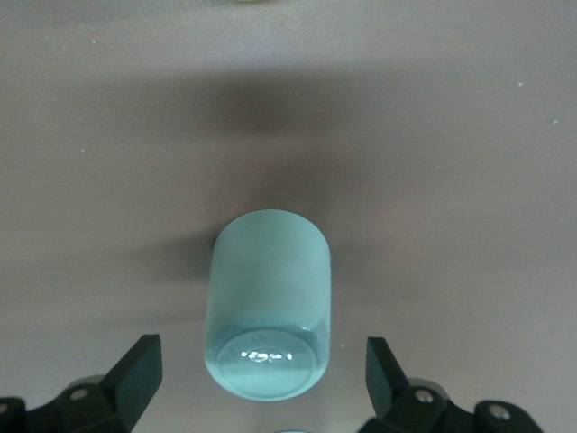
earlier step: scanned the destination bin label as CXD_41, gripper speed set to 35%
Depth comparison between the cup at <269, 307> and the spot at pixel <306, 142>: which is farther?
The spot at pixel <306, 142> is further.
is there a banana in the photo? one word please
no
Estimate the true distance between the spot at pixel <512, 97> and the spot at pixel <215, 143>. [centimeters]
Approximately 16.2 cm.
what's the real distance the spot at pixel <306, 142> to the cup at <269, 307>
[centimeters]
Looks like 9.4 cm.
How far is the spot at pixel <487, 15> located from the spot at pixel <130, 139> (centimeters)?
The distance is about 19.2 cm.
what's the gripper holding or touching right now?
the gripper isn't holding anything, its fingers are open and empty.
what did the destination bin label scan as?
it was CXD_41
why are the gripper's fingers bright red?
they aren't red, the gripper's fingers are black.
